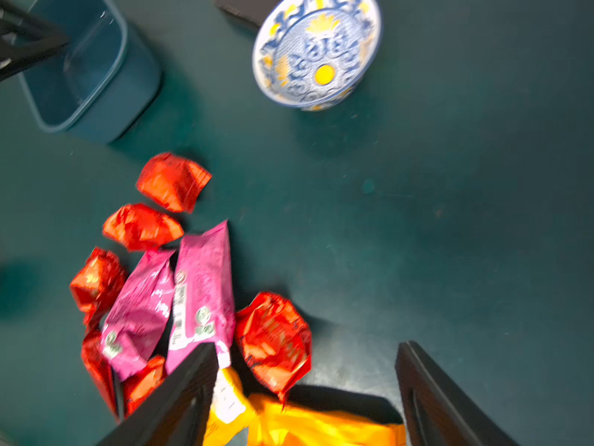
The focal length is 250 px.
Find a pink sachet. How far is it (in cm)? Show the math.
Location: (204, 304)
Edges: (175, 294), (233, 301)
Span in pixels = √((233 − 175)² + (301 − 294)²) = 58 px
Actual span ≈ 5.9 cm
Depth = focal length × actual span / span in pixels = 250 × 5.9 / 58 = 25.4 cm
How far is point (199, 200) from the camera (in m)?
0.308
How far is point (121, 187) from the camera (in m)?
0.351
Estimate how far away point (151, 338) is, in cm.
27.6
